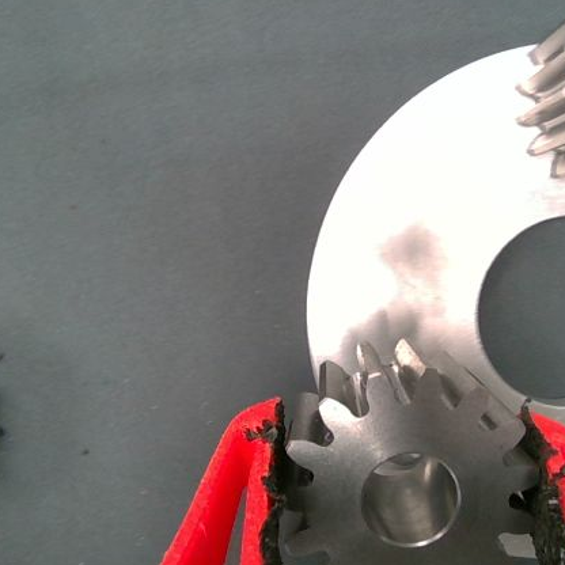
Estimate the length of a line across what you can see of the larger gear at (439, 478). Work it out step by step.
Physical size ≈ 3.6 cm
Opposite edges: (310, 478), (537, 478)
Size in pixels = 537 - 310 = 227 px
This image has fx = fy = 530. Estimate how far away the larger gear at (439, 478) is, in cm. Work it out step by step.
Depth = focal length · physical size / size in pixels = 530 · 3.6 / 227 = 8.4 cm
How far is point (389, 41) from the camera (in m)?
0.14
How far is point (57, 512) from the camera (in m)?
0.15
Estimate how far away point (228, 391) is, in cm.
14.9
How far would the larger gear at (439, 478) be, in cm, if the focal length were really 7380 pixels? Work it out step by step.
Depth = focal length · physical size / size in pixels = 7380 · 3.6 / 227 = 117.0 cm
